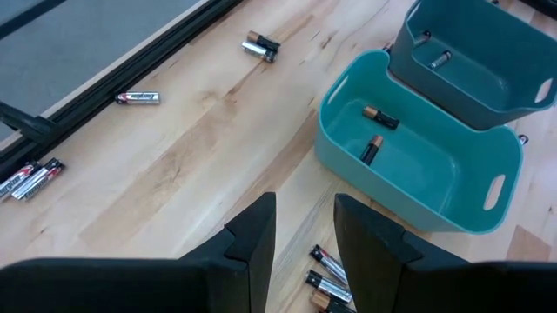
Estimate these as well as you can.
I want a half-size crop that includes the part of the teal tray seen at (439, 162). Which half do I discard, right or left?
Answer:
left
If the camera turned toward the teal tray seen at (439, 162) and badly overshot, from which edge of the view would the teal tray seen at (439, 162) leave, right or left?
Answer:
left
